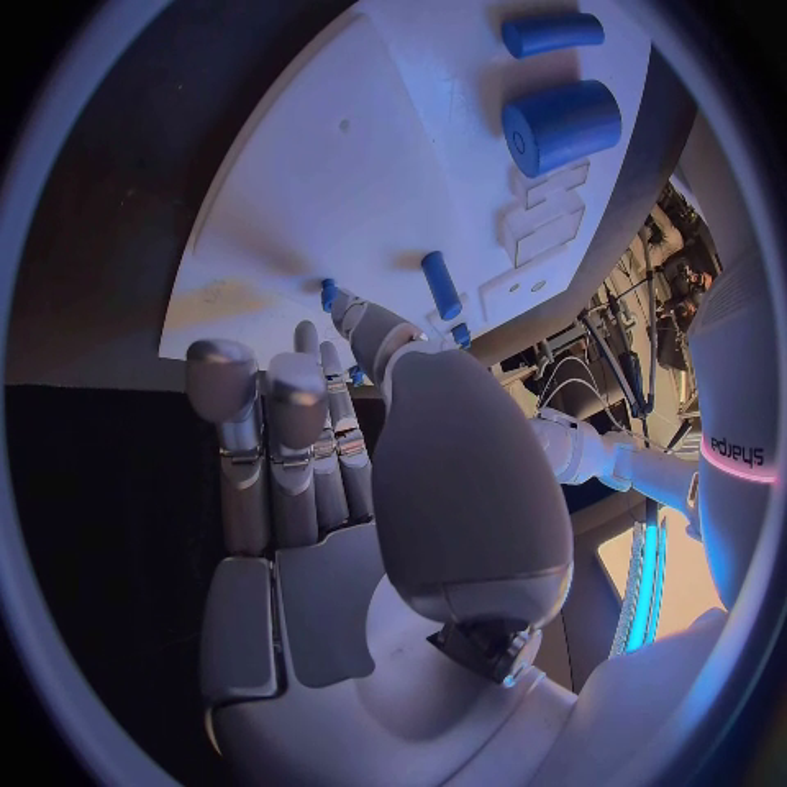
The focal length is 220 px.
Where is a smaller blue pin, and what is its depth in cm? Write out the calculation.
Position in the image: (433, 266)
Opposite edges: (430, 254), (453, 317)
Size in the image = √((453 − 430)² + (317 − 254)²) = 67 px
Physical size ≈ 4.2 cm
Depth = focal length × physical size / size in the image = 220 × 4.2 / 67 = 13.8 cm
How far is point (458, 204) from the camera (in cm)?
11.8
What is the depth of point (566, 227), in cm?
12.7
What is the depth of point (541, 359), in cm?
127.6
